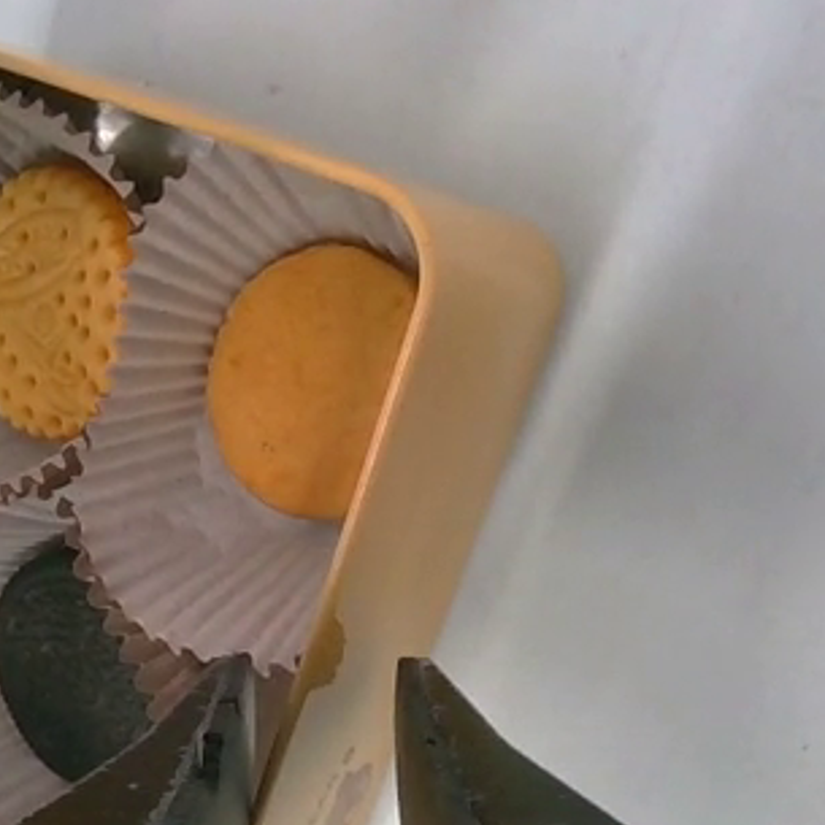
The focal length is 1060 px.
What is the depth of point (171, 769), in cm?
10.0
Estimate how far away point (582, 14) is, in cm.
15.5
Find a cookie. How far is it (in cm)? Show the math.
Pixel: (307, 347)
Edges: (259, 495), (341, 243)
Size in pixels = √((341 - 259)² + (495 - 243)²) = 265 px
Physical size ≈ 4.2 cm
Distance = focal length × physical size / size in pixels = 1060 × 4.2 / 265 = 16.8 cm
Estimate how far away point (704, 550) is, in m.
0.159
